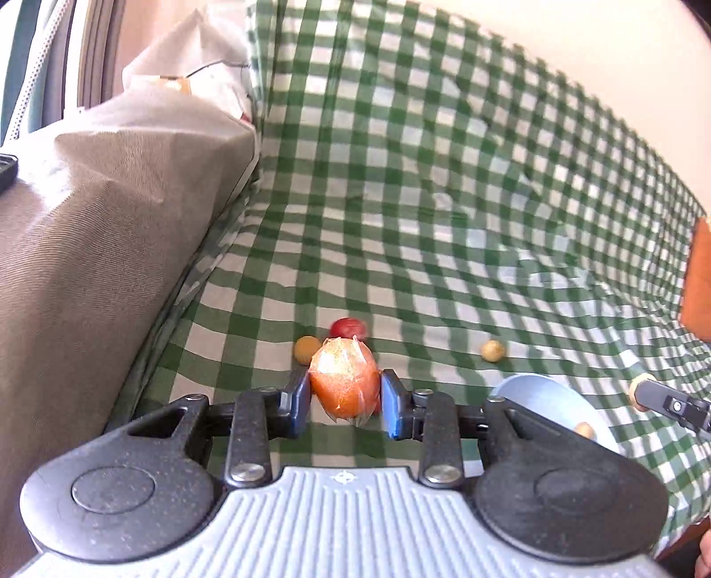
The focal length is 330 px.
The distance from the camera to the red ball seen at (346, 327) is 12.3 inches.
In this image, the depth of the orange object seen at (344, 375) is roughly 5.5 inches.
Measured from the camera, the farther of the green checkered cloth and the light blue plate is the green checkered cloth.
